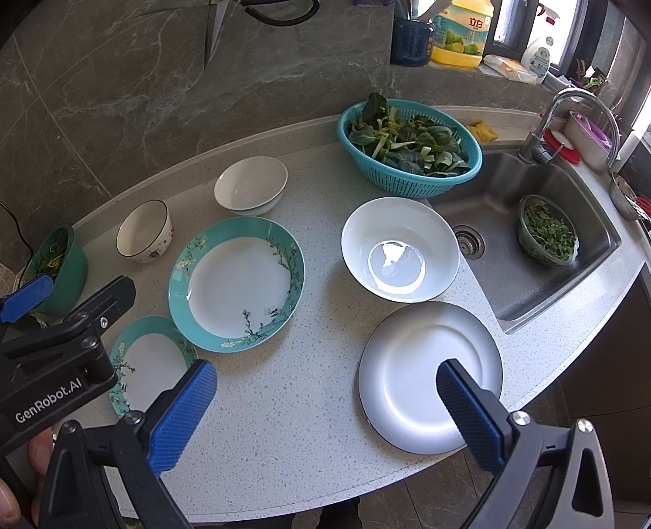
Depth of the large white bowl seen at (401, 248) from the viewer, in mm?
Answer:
406 millimeters
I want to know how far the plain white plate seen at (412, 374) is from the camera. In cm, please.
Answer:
32.2 centimeters
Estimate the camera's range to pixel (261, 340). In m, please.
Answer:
0.316 meters
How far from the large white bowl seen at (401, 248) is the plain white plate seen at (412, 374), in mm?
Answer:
191 millimeters
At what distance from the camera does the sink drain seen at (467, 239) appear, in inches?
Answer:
27.4 inches
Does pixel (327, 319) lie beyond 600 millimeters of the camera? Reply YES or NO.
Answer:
NO
